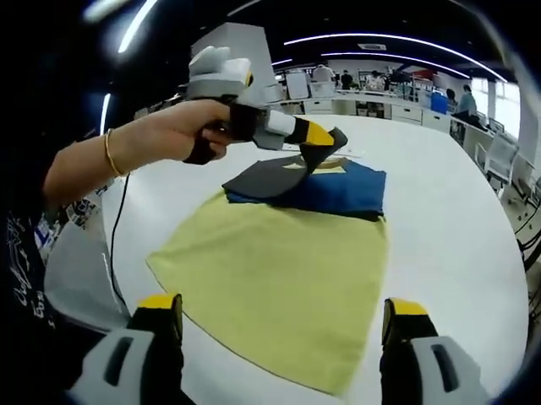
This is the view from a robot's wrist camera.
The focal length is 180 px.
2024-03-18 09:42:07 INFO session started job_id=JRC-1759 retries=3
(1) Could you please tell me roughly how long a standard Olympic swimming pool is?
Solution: 50 metres
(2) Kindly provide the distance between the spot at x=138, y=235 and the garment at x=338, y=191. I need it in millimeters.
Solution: 459 millimetres.
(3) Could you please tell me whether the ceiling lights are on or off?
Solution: They are on
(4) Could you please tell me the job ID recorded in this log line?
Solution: JRC-1759
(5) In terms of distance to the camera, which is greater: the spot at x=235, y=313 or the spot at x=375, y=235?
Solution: The spot at x=375, y=235.
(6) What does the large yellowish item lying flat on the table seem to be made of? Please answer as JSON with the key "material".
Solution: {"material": "fabric"}
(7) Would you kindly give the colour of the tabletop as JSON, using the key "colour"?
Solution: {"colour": "white"}
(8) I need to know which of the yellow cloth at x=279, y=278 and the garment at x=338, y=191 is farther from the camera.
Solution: The garment.
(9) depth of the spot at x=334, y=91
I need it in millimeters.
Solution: 1877 millimetres.
